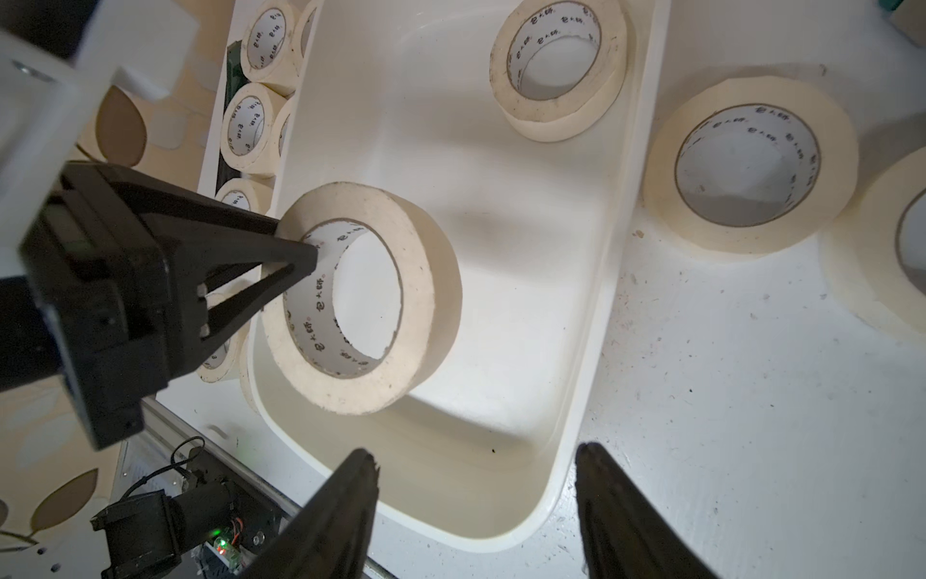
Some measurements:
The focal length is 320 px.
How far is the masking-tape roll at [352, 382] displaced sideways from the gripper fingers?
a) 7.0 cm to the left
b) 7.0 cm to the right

a

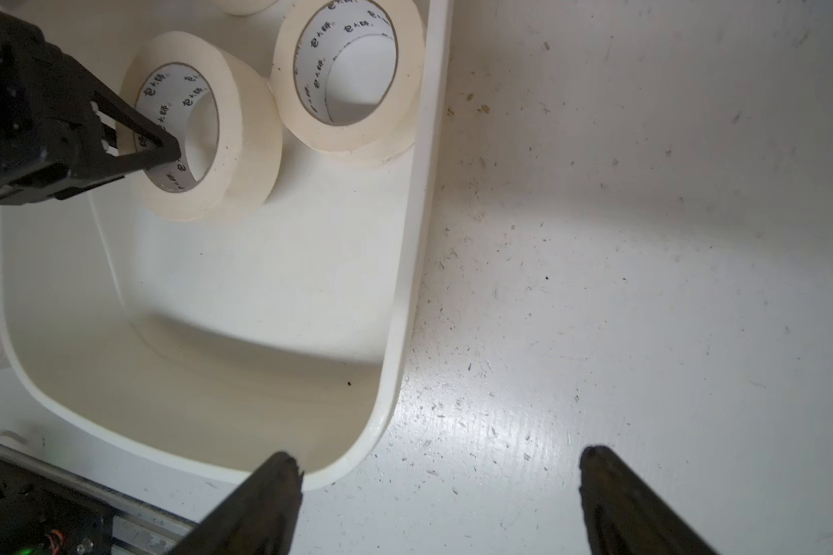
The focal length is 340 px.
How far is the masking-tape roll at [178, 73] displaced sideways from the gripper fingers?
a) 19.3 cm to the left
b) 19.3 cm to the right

a

